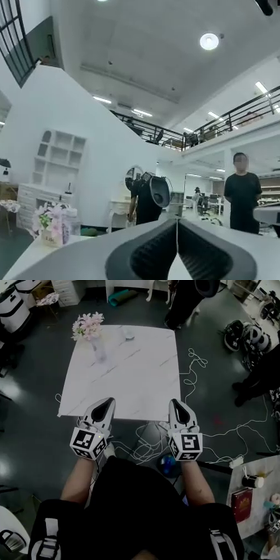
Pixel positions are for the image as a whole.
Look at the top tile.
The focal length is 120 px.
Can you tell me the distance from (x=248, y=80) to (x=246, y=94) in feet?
2.561

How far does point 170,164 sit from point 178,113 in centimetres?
290.4

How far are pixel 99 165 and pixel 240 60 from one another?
533.4 centimetres

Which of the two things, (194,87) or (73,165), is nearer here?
(73,165)

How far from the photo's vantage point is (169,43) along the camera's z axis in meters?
4.201

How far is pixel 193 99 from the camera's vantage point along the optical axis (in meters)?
5.421

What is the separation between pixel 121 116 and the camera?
518.1 centimetres

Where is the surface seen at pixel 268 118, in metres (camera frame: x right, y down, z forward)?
(2.786, -0.616, 1.810)

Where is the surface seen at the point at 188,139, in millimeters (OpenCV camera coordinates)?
(2202, -53, 5360)

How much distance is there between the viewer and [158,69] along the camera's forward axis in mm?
5444

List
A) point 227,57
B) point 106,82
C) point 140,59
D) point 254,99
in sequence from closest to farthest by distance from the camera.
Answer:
point 254,99
point 227,57
point 140,59
point 106,82

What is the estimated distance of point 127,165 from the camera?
2971 millimetres

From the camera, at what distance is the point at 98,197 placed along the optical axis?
256.3 centimetres

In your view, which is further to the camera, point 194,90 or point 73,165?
point 194,90

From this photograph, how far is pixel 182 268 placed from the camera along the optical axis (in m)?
0.342

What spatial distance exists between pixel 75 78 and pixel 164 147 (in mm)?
5747

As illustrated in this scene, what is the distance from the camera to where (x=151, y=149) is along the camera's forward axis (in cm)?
328.4
